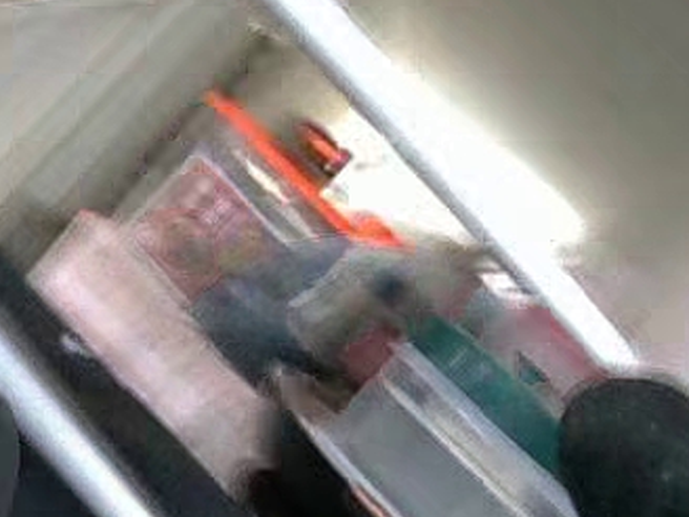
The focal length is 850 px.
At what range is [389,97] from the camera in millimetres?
487

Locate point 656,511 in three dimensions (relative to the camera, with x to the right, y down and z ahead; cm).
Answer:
(2.8, 2.3, 8.3)

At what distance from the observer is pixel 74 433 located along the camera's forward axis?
21.92 inches

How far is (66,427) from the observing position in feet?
1.815

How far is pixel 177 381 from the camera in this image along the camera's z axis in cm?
121.4

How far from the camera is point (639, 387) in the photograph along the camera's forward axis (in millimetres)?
96

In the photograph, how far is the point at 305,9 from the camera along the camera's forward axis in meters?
0.473

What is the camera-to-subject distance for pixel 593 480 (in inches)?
3.68

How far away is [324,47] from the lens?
0.480 meters

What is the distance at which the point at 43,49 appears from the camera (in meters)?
0.377
